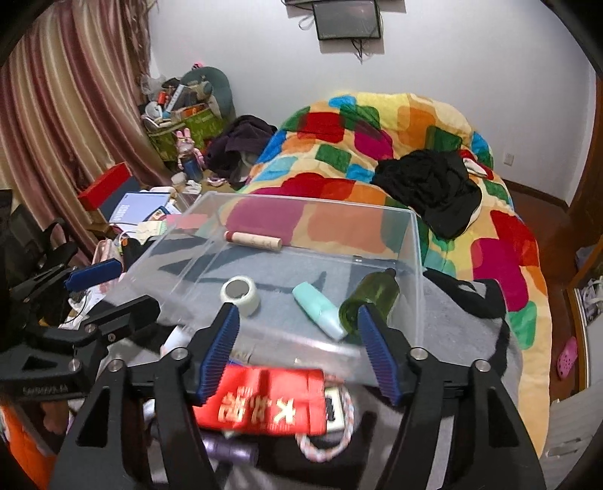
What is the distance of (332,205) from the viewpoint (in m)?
0.24

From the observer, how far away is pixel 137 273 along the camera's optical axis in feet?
0.65

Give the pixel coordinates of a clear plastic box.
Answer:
[413,245]

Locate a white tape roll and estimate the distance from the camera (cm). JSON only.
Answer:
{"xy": [240, 295], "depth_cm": 23.6}

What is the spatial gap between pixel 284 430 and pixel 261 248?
224mm

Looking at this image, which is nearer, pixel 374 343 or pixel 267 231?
pixel 374 343

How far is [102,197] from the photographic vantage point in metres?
0.78

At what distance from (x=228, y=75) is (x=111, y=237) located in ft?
4.76

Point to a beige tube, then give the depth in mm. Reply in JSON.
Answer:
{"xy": [254, 240], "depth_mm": 301}

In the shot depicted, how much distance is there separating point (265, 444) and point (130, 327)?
13.3cm

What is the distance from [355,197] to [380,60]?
133.7 centimetres

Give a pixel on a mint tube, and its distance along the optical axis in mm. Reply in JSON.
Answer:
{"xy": [319, 309], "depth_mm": 213}

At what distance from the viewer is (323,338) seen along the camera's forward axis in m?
0.20

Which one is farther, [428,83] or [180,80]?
[180,80]

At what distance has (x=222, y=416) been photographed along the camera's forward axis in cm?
13.1

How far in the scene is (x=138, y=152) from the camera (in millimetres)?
1396

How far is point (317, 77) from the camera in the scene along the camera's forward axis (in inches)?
50.24

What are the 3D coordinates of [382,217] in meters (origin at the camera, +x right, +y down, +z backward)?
(0.091, -0.035, -0.232)

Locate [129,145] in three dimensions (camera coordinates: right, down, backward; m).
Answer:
(-1.265, -0.801, -1.307)

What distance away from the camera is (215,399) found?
13.9cm

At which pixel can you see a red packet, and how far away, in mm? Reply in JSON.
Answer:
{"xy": [264, 403], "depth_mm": 138}

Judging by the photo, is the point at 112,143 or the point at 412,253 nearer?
the point at 412,253

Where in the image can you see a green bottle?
(371,298)
